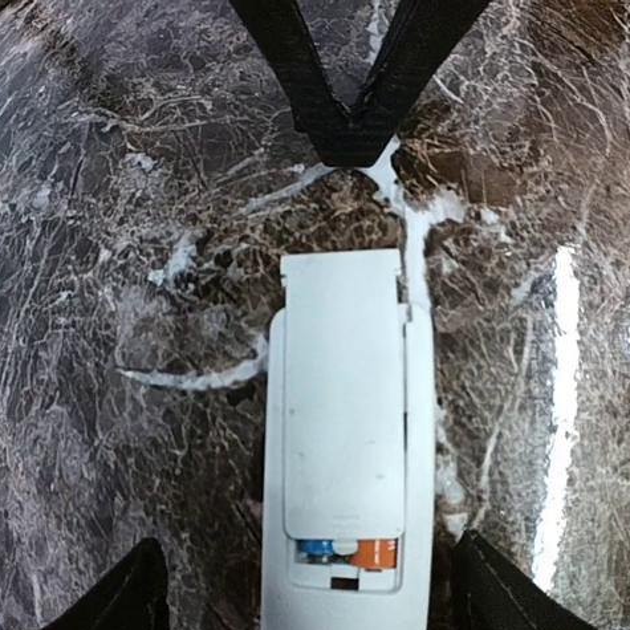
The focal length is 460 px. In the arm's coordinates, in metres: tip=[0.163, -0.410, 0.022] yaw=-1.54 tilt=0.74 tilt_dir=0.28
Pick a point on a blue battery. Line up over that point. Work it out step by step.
Blue battery: pixel (313, 547)
Spot straight below the gripper: (311, 561)
Error right in the picture ≈ 0.003 m
Error up in the picture ≈ 0.006 m
Picture right, in the arm's axes = (cos(yaw), sin(yaw)) = (cos(-1.54), sin(-1.54)) = (0.031, -1.000)
Picture up, in the arm's axes = (-sin(yaw), cos(yaw)) = (1.000, 0.031)
Move = error right × picture right + error up × picture up = 0.003 × (0.031, -1.000) + 0.006 × (1.000, 0.031) = (0.006, -0.003) m
New position = tip + move = (0.163, -0.410) + (0.006, -0.003) = (0.169, -0.413) m
Length of the move = √(0.006² + (-0.003)²) = 0.007 m
Lined up already (within 0.02 m)? 0.007 < 0.02, so yes
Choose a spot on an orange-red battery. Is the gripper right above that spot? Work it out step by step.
Orange-red battery: pixel (378, 553)
Spot straight below the gripper: (311, 561)
Error right in the picture ≈ 0.016 m
Error up in the picture ≈ 0.005 m
Picture right, in the arm's axes = (cos(yaw), sin(yaw)) = (cos(-1.54), sin(-1.54)) = (0.031, -1.000)
Picture up, in the arm's axes = (-sin(yaw), cos(yaw)) = (1.000, 0.031)
Move = error right × picture right + error up × picture up = 0.016 × (0.031, -1.000) + 0.005 × (1.000, 0.031) = (0.005, -0.016) m
New position = tip + move = (0.163, -0.410) + (0.005, -0.016) = (0.168, -0.426) m
Length of the move = √(0.005² + (-0.016)²) = 0.017 m
Lined up (within 0.02 m)? 0.017 < 0.02, so yes
